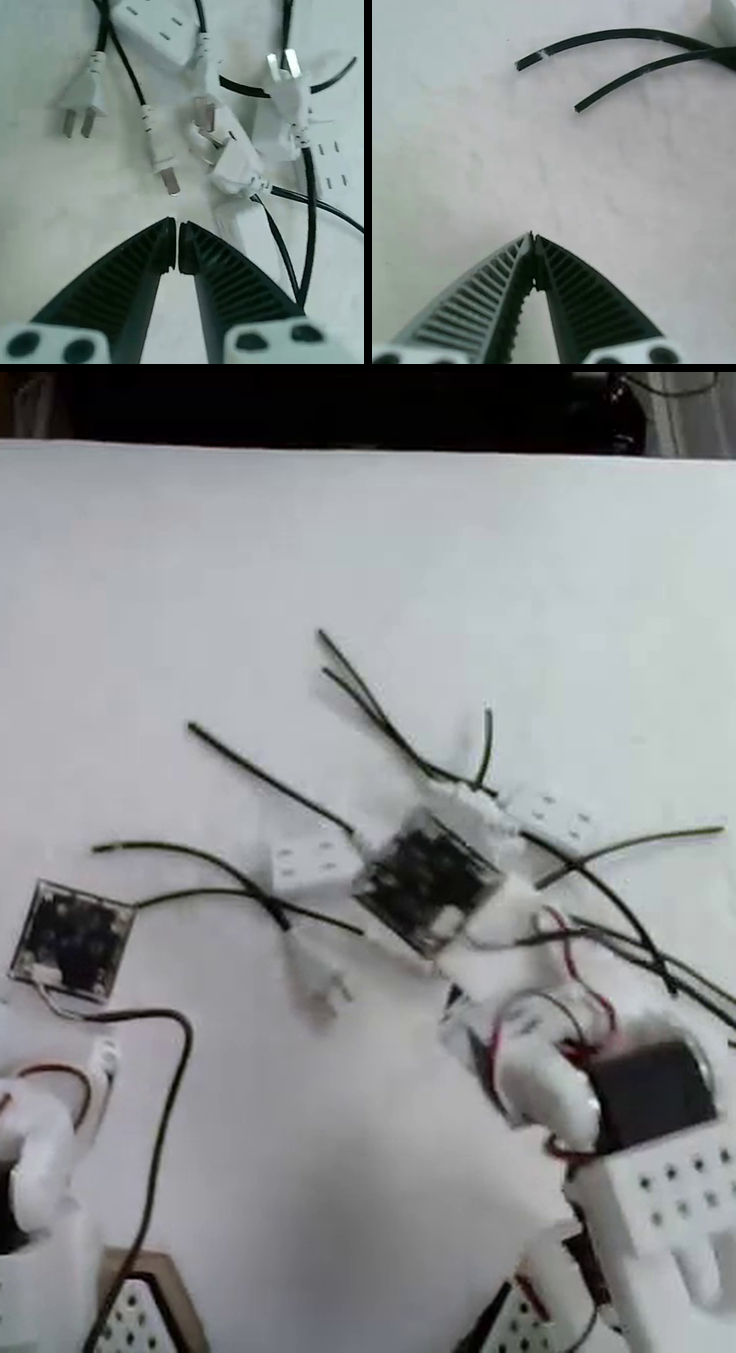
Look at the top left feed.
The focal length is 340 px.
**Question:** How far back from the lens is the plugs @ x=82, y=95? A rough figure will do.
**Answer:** 7 in.

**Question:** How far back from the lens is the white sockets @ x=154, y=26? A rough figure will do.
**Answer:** 7 in.

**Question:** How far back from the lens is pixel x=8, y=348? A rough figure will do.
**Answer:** 3 in.

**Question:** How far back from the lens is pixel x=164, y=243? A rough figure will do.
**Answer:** 5 in.

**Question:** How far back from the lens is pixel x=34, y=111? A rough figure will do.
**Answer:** 7 in.

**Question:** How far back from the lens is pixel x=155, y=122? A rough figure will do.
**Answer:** 8 in.

